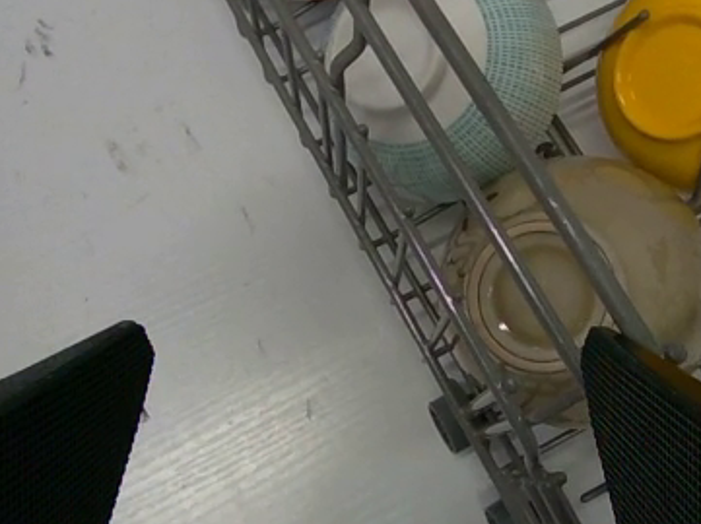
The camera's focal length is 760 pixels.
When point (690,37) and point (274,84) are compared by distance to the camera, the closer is point (690,37).
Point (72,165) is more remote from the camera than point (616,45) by 90mm.
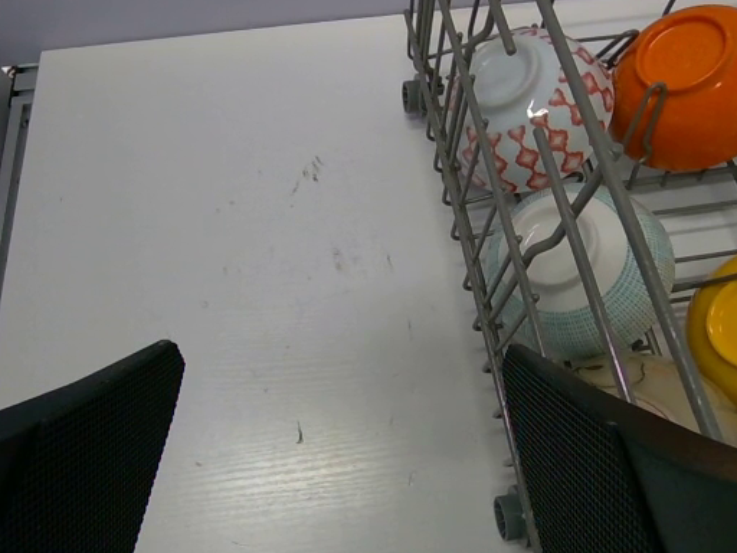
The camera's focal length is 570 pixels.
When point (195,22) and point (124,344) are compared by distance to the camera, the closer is point (124,344).
